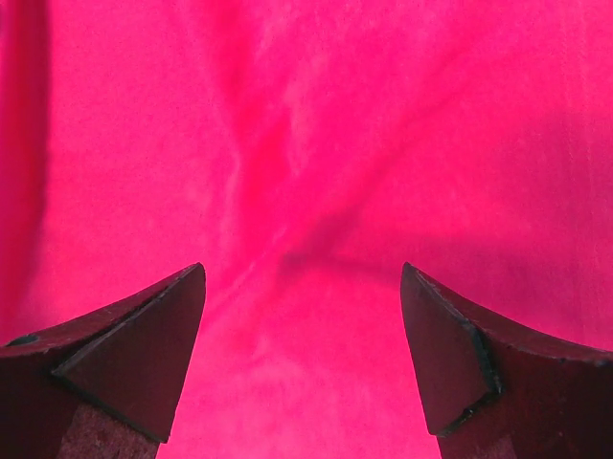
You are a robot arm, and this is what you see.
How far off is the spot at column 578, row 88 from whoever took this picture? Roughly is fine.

15 cm.

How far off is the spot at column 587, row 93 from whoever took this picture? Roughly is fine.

15 cm.

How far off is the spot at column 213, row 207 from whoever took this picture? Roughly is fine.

21 cm.

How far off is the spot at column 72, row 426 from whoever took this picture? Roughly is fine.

7 cm.

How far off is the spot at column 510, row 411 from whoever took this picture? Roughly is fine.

6 cm.

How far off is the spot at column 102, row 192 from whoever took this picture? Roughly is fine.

22 cm.

